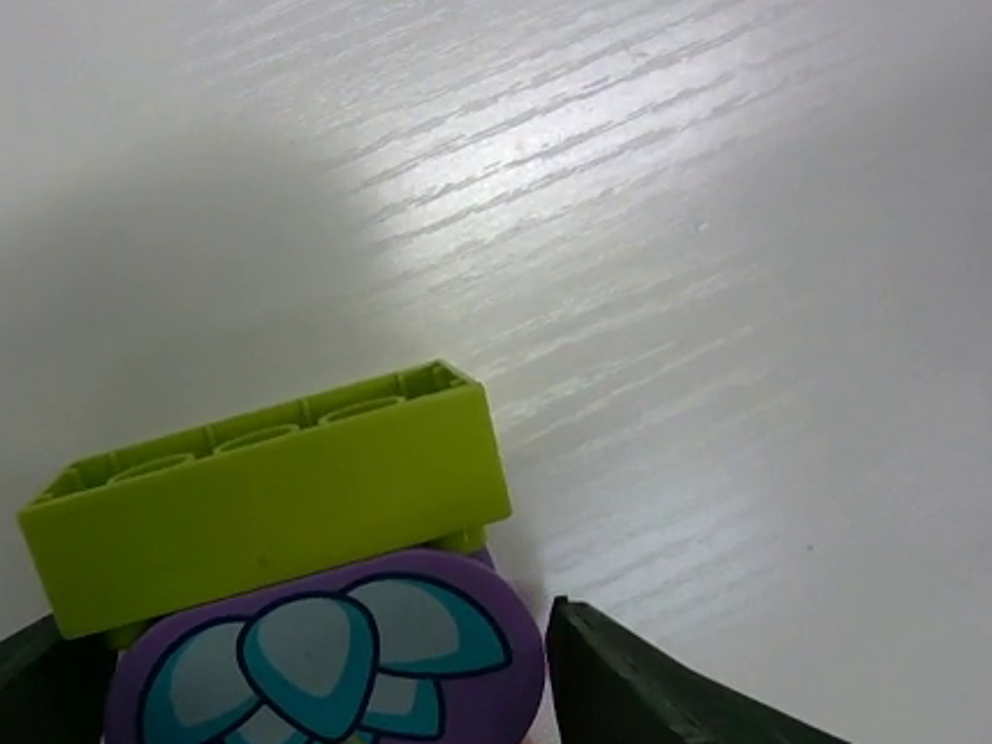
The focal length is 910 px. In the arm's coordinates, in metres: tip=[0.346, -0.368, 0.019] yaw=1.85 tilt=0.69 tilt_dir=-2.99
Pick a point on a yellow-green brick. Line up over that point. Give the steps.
Yellow-green brick: at (300, 487)
Going straight down, the gripper lands at: (327, 619)
Gap right in the picture: about -0.005 m
Gap up in the picture: about 0.027 m
Picture right, in the arm's axes = (cos(yaw), sin(yaw)) = (cos(1.85), sin(1.85)) = (-0.276, 0.961)
Picture up, in the arm's axes = (-sin(yaw), cos(yaw)) = (-0.961, -0.276)
Move = gap right * picture right + gap up * picture up = -0.005 * (-0.276, 0.961) + 0.027 * (-0.961, -0.276) = (-0.025, -0.012) m
Target = tip + move = (0.346, -0.368) + (-0.025, -0.012) = (0.321, -0.380) m
Length of the move = sqrt((-0.025)^2 + (-0.012)^2) = 0.028 m
Lined up to begin with (within 0.02 m)? 0.028 >= 0.02, so no
